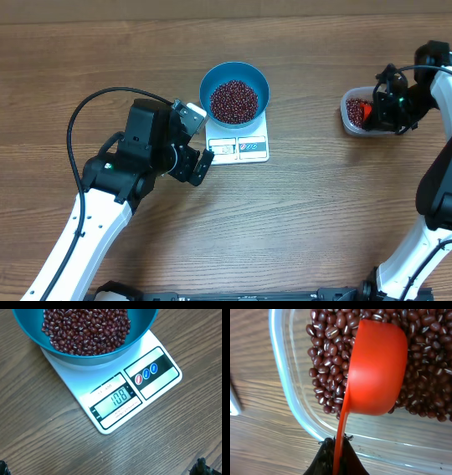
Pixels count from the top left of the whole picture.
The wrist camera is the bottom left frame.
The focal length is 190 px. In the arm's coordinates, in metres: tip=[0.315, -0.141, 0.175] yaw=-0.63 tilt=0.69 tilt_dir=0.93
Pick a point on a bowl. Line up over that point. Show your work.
Bowl: pixel (25, 328)
Going straight down, the gripper lands at: (99, 457)
Error right in the image ~ -0.083 m
Error up in the image ~ 0.139 m
Image right, in the arm's axes = (cos(yaw), sin(yaw)) = (cos(-0.63), sin(-0.63)) = (0.808, -0.589)
Image up, in the arm's axes = (-sin(yaw), cos(yaw)) = (0.589, 0.808)
Move = error right * image right + error up * image up = -0.083 * (0.808, -0.589) + 0.139 * (0.589, 0.808) = (0.015, 0.161) m
New position = tip + move = (0.315, -0.141) + (0.015, 0.161) = (0.330, 0.020) m
Distance to move = sqrt(0.015**2 + 0.161**2) = 0.162 m
Lined up to begin with (within 0.02 m)? 0.162 >= 0.02, so no
